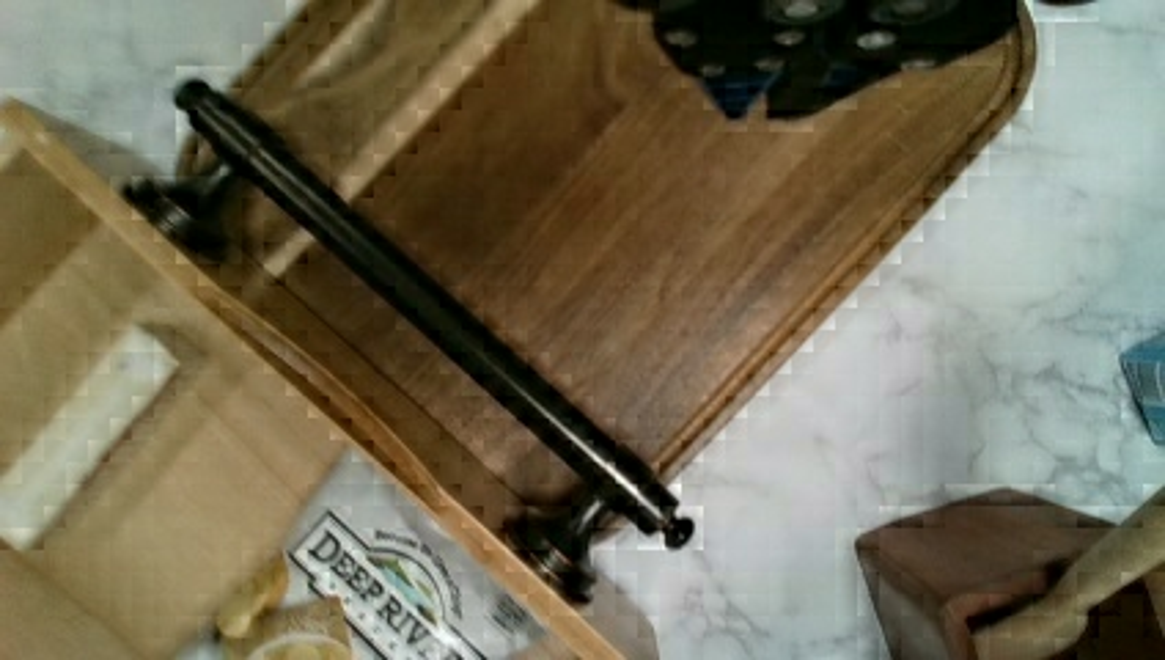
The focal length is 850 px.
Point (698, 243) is 15 millimetres above the countertop.
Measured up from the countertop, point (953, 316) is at 0 millimetres.
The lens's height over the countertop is 447 millimetres.
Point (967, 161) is 16 millimetres above the countertop.
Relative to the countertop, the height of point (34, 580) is 29 millimetres.
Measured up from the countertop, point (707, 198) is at 15 millimetres.
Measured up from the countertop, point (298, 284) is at 23 millimetres.
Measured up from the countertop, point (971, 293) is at 0 millimetres.
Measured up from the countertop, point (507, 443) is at 18 millimetres.
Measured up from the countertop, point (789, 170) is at 16 millimetres.
